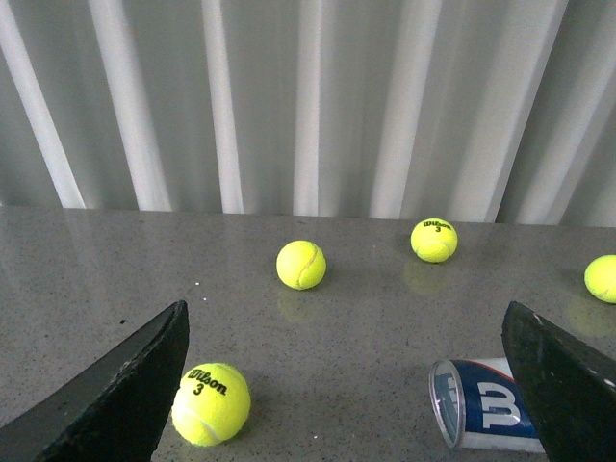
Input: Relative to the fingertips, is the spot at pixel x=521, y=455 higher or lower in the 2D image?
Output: lower
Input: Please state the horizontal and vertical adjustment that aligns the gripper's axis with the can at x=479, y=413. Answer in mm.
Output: 125 millimeters to the right / 198 millimeters down
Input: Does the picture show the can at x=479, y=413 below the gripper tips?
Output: yes
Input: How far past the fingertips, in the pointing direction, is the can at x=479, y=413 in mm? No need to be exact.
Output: 110 millimeters
